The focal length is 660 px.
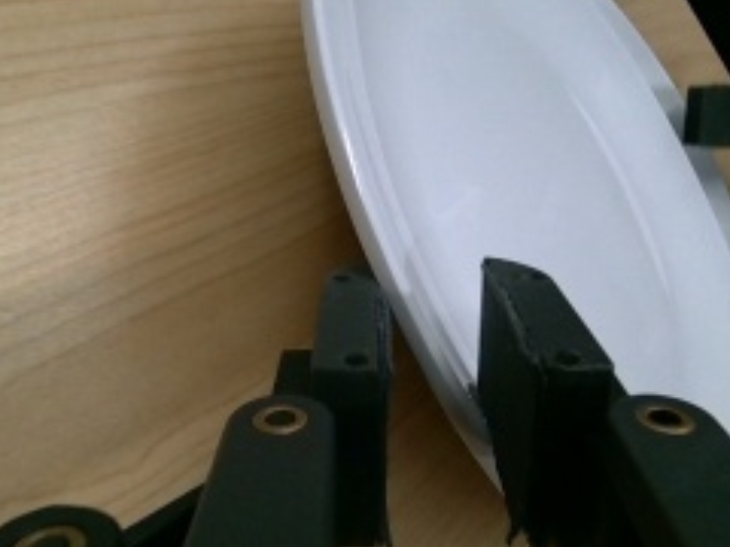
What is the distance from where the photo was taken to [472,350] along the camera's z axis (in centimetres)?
16.0

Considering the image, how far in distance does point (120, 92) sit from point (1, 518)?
8.3cm

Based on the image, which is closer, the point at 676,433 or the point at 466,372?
the point at 676,433

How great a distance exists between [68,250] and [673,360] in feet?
0.60

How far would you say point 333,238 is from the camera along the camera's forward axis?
160 mm

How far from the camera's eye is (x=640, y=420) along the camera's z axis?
69mm

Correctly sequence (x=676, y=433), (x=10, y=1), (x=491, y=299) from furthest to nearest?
(x=10, y=1), (x=491, y=299), (x=676, y=433)

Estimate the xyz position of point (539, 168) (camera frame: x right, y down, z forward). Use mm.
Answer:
(54, -33, 205)

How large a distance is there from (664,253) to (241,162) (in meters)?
0.15

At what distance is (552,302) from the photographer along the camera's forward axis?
0.295ft

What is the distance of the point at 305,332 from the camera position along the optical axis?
14.5 centimetres

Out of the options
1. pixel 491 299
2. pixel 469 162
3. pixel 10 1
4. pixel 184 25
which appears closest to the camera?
pixel 491 299

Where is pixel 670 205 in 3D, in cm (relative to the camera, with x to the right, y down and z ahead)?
(11.1, -2.5, 23.8)

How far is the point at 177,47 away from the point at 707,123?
0.19m

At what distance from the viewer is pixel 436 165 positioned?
173 millimetres

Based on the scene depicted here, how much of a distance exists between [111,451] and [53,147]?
5.7cm

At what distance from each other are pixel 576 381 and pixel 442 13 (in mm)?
151

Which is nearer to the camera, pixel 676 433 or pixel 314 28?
pixel 676 433

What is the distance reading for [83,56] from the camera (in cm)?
13.4

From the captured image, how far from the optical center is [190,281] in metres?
0.13

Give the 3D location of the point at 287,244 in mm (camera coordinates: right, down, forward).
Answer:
(-17, -6, 150)

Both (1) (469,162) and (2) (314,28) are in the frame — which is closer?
(2) (314,28)

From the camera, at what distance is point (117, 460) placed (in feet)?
0.36
